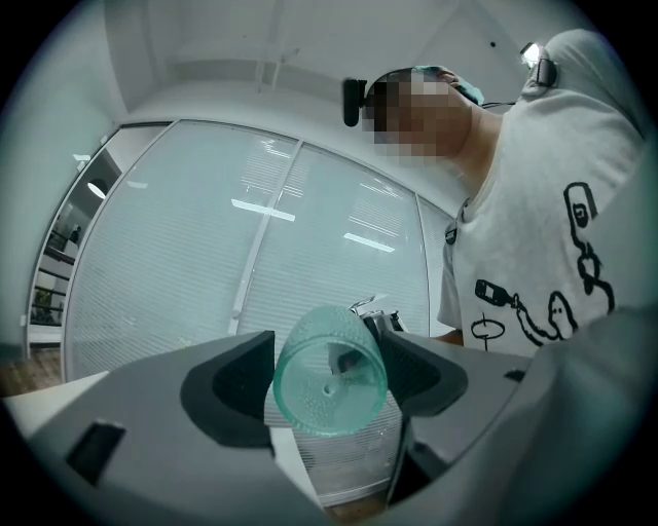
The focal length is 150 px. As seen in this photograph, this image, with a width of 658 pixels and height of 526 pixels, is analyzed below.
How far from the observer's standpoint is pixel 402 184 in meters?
1.204

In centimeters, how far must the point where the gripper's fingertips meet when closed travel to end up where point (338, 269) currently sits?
63.8

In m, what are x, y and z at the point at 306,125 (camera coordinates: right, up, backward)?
(-0.190, 1.135, -1.047)

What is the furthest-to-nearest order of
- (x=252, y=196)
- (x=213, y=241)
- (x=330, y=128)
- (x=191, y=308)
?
1. (x=330, y=128)
2. (x=252, y=196)
3. (x=213, y=241)
4. (x=191, y=308)

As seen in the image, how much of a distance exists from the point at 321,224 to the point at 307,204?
13.3 cm

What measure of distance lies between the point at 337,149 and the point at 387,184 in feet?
1.575

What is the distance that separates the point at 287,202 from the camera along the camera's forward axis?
76.0 cm

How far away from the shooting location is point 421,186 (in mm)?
1342

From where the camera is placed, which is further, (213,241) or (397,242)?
(397,242)

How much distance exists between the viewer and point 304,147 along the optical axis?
37.09 inches

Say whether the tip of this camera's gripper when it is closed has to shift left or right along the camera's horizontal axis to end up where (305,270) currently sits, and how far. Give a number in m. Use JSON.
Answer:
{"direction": "left", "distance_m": 0.114}

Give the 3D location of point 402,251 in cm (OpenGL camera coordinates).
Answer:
(47.4, 6.3, -95.0)

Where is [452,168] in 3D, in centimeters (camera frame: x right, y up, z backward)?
(202.7, 151.7, -192.1)

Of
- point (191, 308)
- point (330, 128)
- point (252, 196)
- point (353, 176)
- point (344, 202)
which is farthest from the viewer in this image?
point (330, 128)

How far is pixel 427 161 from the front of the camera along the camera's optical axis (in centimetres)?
166.2

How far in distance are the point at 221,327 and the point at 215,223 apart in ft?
1.478

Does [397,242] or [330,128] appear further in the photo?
[330,128]

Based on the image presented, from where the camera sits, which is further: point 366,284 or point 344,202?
point 344,202

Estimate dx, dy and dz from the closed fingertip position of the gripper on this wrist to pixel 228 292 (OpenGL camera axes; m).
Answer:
(-0.408, -0.072, -0.435)

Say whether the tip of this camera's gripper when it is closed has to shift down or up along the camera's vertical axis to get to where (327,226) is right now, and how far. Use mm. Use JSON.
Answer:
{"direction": "up", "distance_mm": 235}

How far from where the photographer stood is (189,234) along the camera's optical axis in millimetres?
544

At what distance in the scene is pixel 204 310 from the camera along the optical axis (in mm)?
489

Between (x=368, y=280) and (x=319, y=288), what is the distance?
270 mm

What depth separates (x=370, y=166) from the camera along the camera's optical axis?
111.2 centimetres

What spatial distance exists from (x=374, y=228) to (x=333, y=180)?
0.407 m

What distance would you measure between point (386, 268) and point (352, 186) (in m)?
0.581

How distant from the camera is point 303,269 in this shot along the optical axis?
0.685 metres
